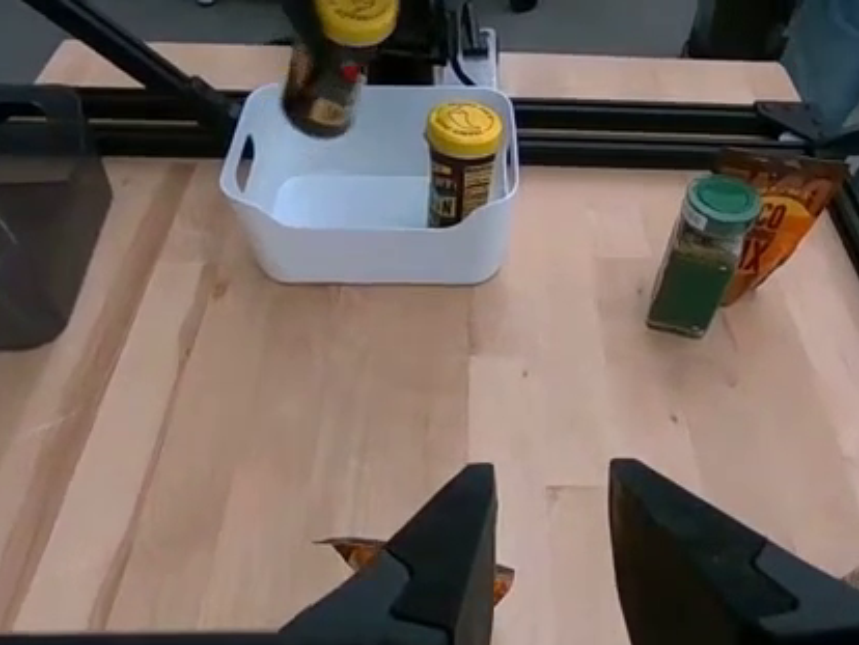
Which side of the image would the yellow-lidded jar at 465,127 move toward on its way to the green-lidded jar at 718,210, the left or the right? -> right
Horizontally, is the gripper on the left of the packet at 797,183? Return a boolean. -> True
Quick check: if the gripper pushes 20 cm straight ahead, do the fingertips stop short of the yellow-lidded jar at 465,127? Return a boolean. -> True
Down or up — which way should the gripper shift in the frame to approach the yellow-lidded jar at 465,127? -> up
